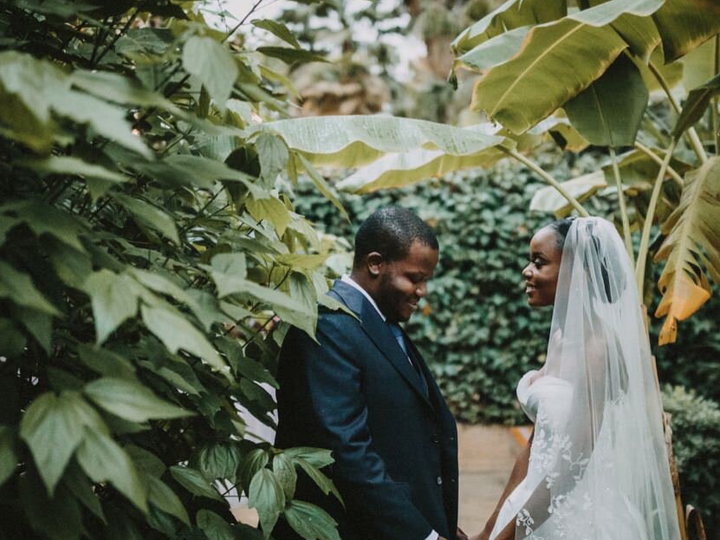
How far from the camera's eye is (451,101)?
13.3m

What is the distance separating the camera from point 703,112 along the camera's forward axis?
299cm

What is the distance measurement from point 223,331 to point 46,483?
0.96 m

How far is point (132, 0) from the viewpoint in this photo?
1.67 meters

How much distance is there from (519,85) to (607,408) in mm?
1268

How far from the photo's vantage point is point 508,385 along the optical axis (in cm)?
763

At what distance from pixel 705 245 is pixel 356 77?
12743 millimetres

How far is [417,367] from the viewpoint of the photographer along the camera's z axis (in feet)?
8.84

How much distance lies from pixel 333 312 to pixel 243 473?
29.7 inches

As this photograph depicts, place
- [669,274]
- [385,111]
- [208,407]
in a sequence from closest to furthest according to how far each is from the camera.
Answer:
[208,407]
[669,274]
[385,111]

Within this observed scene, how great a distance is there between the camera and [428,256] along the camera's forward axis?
106 inches

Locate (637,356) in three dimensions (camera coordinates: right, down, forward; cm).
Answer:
(96, 30, 269)

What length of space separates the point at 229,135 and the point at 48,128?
0.88m

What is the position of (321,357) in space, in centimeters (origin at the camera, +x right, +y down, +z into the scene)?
(-12, 27, 243)

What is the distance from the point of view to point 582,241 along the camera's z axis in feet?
9.28

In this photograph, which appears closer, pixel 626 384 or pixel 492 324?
pixel 626 384

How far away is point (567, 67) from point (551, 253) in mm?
707

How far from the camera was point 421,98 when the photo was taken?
13422 mm

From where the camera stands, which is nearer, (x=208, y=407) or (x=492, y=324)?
(x=208, y=407)

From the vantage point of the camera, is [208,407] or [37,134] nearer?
[37,134]

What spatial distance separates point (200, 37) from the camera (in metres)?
1.44

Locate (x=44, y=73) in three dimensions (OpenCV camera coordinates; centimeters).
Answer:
(-45, -28, 119)

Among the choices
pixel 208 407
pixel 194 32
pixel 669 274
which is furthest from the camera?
pixel 669 274
